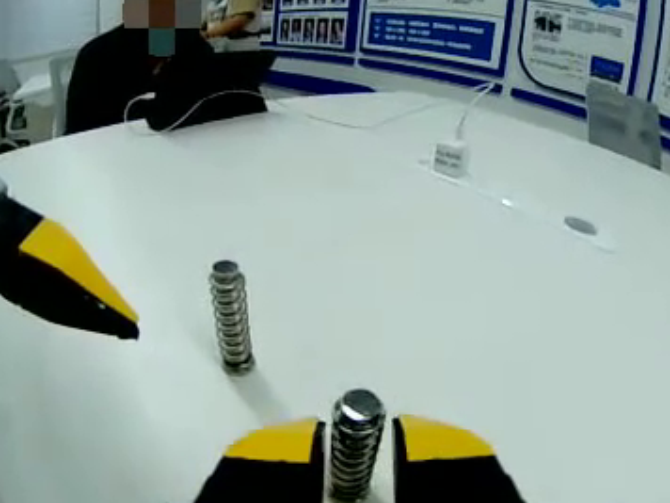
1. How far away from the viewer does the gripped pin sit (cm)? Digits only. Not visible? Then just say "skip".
10.2
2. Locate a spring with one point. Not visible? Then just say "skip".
(x=356, y=466)
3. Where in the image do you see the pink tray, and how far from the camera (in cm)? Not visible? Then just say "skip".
skip
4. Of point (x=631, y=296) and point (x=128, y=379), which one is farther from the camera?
point (x=631, y=296)
